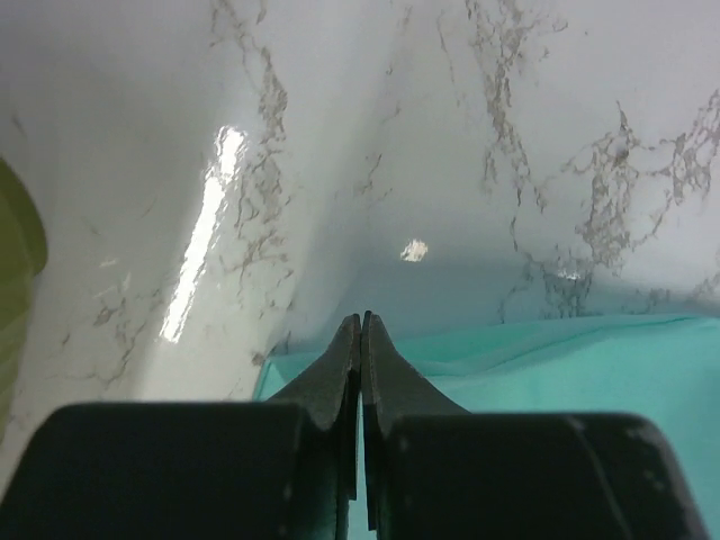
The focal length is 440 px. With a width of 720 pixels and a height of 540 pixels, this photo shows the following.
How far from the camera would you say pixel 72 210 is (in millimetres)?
180

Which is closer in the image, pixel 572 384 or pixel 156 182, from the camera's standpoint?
pixel 156 182

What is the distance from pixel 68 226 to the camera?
0.18 metres

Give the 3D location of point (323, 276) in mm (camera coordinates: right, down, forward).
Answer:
(-19, 2, 202)

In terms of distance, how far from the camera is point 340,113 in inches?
7.09

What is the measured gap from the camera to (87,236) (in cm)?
18.4

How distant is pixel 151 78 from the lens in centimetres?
16.8

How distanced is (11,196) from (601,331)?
0.911 ft

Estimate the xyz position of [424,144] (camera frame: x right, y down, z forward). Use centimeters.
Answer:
(2.5, -5.4, 18.8)

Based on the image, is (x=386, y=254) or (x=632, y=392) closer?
(x=386, y=254)

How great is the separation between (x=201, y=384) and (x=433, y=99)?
169 millimetres

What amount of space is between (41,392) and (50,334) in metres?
0.03

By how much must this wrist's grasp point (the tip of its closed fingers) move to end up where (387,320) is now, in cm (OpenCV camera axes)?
(1.2, 0.5, 6.4)

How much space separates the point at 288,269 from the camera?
19.9cm

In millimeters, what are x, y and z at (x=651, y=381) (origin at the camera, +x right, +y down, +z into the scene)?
(164, 63, 250)

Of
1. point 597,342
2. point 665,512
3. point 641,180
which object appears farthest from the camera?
point 597,342

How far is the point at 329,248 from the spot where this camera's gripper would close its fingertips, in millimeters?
59

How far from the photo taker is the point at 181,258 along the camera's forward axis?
0.19 meters

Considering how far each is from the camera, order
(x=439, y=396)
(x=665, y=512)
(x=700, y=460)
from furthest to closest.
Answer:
(x=700, y=460) → (x=439, y=396) → (x=665, y=512)

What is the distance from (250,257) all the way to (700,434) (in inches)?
11.13

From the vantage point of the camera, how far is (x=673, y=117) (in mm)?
196

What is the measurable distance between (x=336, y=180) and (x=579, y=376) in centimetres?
17.4

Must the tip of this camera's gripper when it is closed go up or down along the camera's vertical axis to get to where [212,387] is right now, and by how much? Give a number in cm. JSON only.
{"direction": "down", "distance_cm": 3.8}

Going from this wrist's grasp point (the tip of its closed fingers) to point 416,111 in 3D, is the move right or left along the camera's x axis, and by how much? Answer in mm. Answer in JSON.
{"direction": "right", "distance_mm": 23}

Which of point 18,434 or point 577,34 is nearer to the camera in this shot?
point 577,34

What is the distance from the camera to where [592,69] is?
186 millimetres

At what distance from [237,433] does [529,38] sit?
0.20 metres
